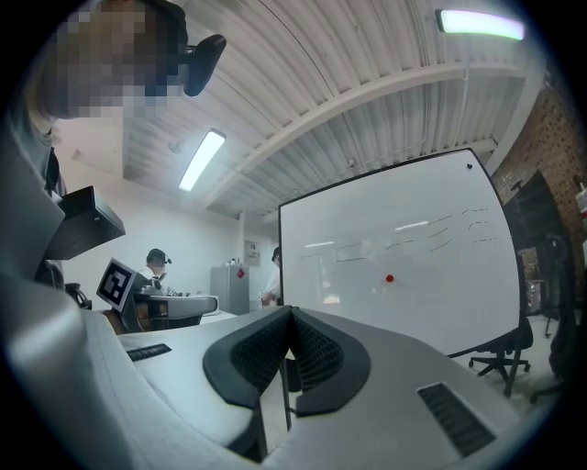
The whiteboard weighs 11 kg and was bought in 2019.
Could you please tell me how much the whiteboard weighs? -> 11 kg
Which is farther out, point (354, 172) or point (340, 146)? -> point (354, 172)
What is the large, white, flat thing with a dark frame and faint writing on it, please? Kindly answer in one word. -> Whiteboard
Which has the larger depth value, the red magnet seen at (390, 278) or point (217, 249)? -> point (217, 249)
How far is the red magnet seen at (390, 278) from point (250, 187) (feet)? -> 10.0 ft
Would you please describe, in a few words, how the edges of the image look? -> Dark and curved, with fisheye distortion
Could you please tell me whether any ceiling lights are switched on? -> Yes, the ceiling lights are on.
